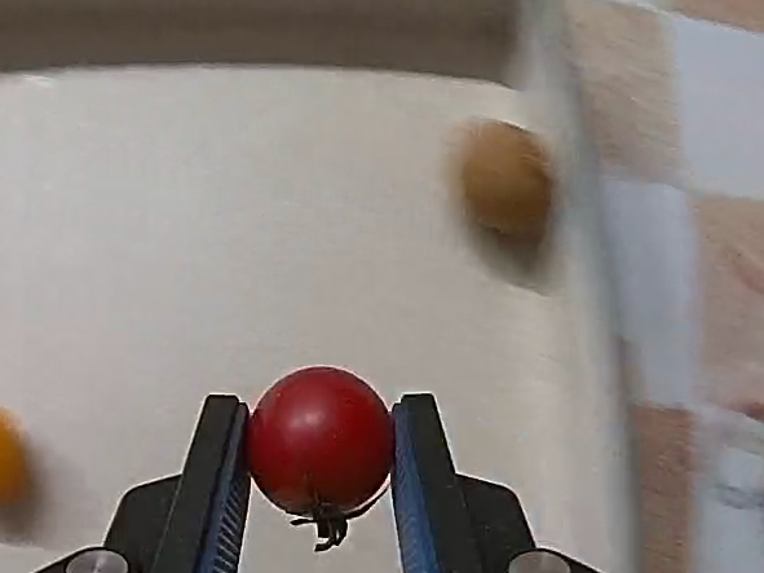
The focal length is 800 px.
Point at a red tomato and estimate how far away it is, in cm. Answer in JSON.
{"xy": [319, 453], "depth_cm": 10.9}
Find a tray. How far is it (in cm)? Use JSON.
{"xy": [157, 3], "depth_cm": 21.0}
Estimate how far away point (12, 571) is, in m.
0.159
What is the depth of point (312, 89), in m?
0.212
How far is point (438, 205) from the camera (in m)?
0.204
